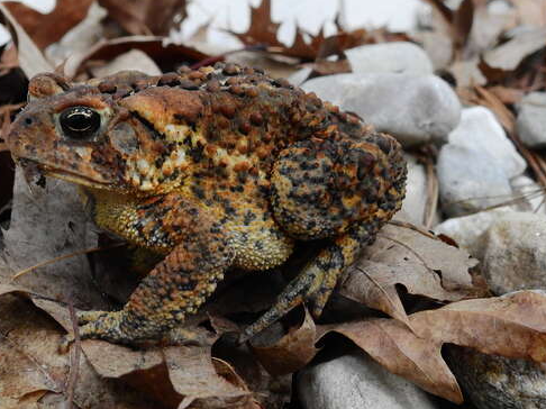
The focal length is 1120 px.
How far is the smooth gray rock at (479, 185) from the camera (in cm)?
29.7
